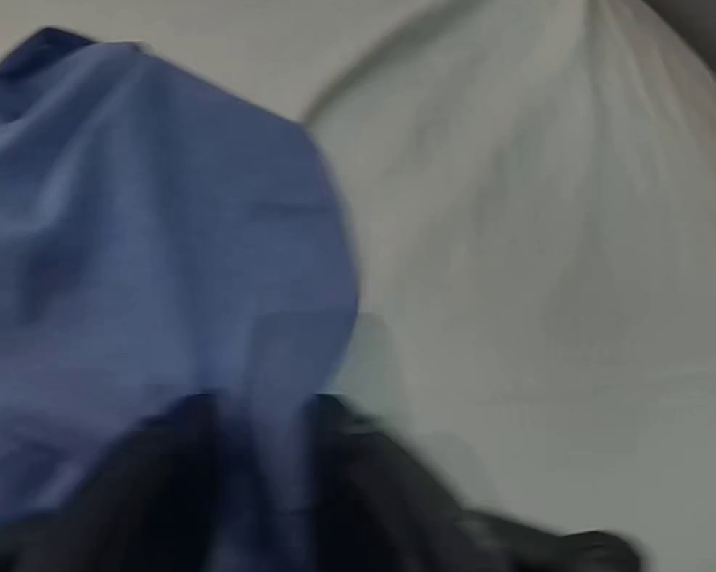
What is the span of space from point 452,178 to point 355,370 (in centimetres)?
9.1

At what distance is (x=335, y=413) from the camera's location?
0.338 feet

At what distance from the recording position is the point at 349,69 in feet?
0.614

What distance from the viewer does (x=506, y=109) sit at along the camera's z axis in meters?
0.203

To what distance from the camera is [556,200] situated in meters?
0.177

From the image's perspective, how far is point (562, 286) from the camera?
0.154 metres

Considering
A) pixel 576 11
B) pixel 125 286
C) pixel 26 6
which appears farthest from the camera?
pixel 576 11

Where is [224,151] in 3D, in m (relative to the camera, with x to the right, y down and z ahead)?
(-0.049, -0.050, 0.142)

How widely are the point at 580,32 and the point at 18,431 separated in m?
0.464

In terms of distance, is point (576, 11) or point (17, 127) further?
point (576, 11)

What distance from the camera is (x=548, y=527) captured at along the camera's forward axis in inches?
4.40

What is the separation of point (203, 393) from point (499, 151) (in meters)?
0.163

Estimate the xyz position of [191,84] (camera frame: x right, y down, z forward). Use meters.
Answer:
(-0.071, -0.088, 0.153)

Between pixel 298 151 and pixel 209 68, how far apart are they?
71 mm

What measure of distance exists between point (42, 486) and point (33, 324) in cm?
5.0

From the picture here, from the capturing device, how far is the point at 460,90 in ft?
0.657

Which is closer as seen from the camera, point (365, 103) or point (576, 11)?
point (365, 103)

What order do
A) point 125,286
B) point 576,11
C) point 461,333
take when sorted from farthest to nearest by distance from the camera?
point 576,11 → point 461,333 → point 125,286

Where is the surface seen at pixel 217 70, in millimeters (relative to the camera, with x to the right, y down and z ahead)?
(-64, -101, 167)

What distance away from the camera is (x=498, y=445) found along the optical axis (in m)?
0.121

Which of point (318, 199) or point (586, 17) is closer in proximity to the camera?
point (318, 199)

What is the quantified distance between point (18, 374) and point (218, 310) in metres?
0.064

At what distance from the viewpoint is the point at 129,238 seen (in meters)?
0.118
